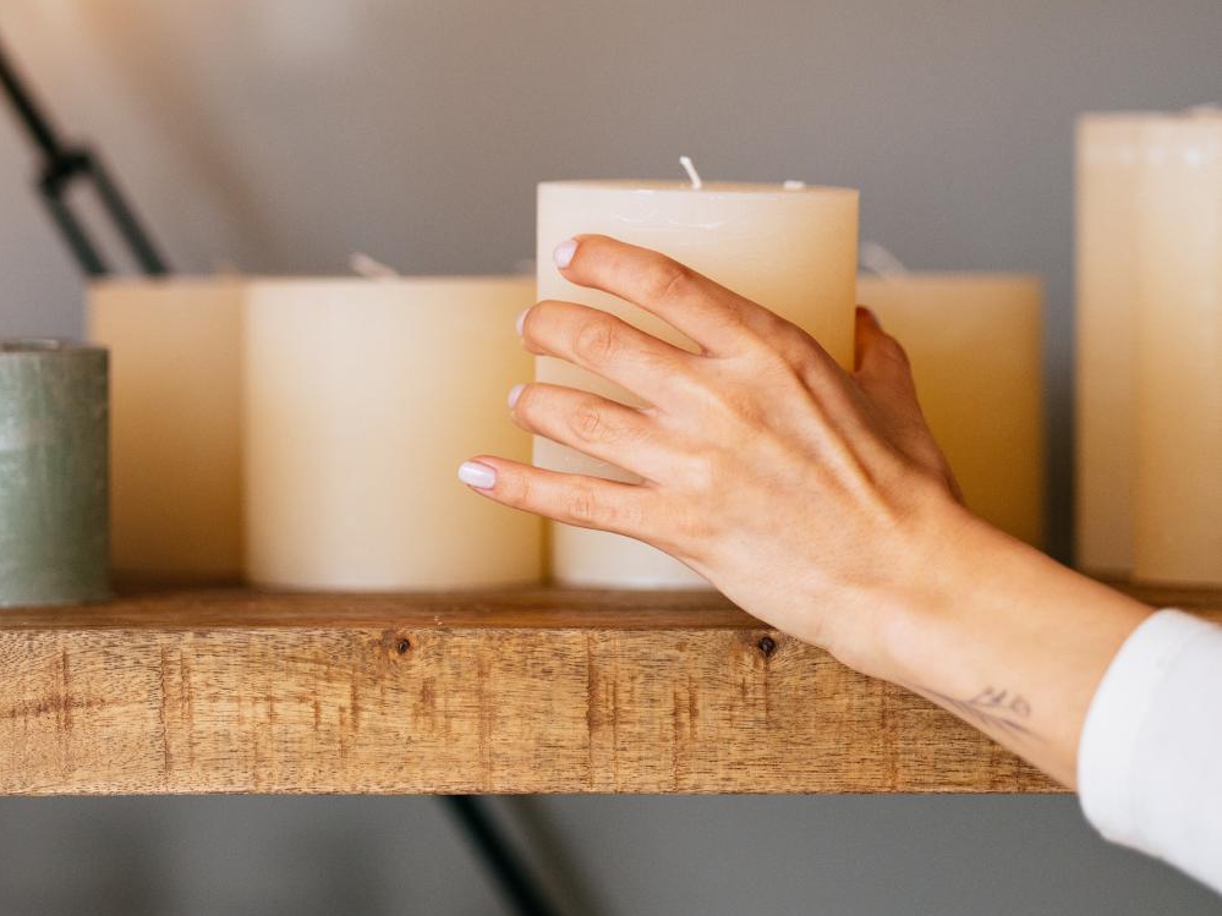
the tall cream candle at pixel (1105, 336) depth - 1.24m
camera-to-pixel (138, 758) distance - 1.07m
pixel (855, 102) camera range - 1.47m
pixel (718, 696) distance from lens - 1.08m
